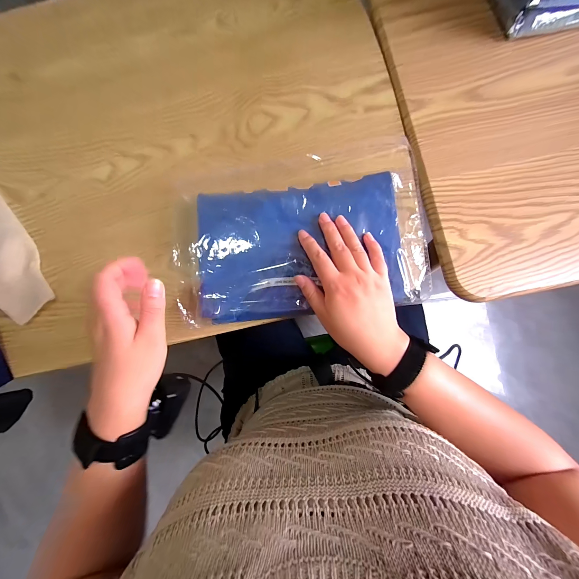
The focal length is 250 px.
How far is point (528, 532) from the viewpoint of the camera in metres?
0.15

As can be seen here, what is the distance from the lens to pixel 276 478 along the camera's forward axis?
7.43 inches

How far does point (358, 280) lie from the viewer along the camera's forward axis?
0.872 feet

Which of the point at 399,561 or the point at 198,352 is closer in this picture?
the point at 399,561

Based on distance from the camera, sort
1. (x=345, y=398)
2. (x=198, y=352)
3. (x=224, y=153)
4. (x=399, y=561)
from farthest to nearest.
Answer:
1. (x=198, y=352)
2. (x=224, y=153)
3. (x=345, y=398)
4. (x=399, y=561)

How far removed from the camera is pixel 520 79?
13.38 inches

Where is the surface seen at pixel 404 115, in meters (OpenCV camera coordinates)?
(0.160, -0.242, 0.350)

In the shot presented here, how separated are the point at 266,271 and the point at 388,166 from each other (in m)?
0.22

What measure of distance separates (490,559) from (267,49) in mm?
580

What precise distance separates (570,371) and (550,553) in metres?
1.25

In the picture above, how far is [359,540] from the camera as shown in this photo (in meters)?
0.15

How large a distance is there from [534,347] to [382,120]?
3.722ft

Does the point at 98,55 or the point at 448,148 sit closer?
the point at 448,148

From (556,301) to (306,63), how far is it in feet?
4.00

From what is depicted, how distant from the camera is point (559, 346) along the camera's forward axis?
3.192ft

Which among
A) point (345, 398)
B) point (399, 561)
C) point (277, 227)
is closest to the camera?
point (399, 561)

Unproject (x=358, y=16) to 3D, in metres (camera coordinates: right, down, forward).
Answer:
(0.102, -0.406, 0.375)

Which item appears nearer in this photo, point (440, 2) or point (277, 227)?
point (277, 227)

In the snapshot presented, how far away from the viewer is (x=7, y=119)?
0.41 metres

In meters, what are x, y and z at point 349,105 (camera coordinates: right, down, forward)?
(0.086, -0.263, 0.361)

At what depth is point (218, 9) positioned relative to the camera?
39.8cm

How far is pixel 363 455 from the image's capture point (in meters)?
0.19

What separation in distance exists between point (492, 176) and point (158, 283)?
42.0 centimetres
